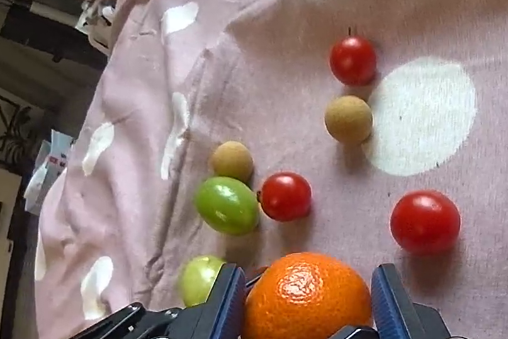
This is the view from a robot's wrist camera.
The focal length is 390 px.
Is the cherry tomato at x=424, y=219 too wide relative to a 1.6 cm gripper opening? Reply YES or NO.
YES.

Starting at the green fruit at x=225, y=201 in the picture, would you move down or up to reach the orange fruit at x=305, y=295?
down

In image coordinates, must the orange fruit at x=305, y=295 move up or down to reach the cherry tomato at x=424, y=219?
up

